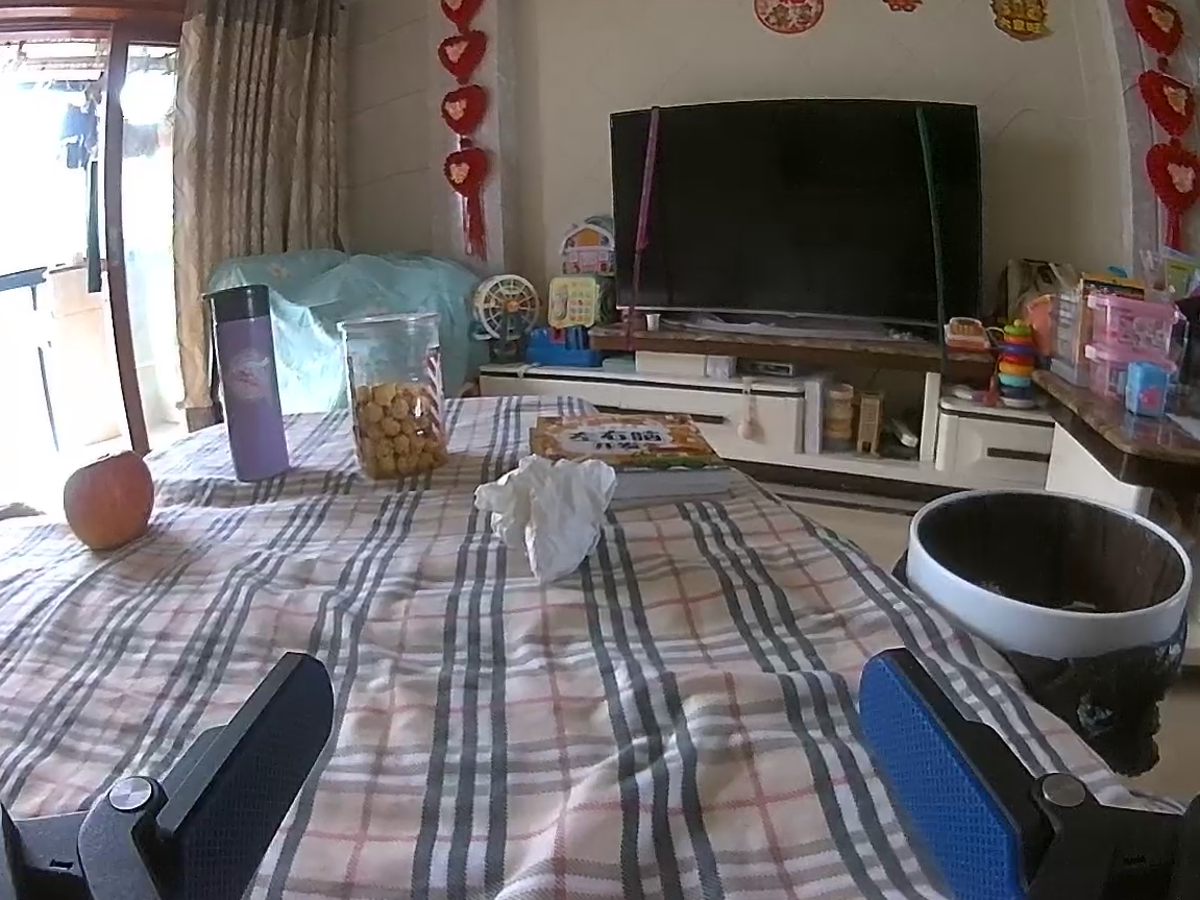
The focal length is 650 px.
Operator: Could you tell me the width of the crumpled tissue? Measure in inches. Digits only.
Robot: 3.2
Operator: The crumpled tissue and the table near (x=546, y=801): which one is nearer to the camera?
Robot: table
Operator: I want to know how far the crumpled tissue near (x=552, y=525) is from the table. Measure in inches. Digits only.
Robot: 7.4
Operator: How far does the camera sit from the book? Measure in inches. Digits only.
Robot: 22.3
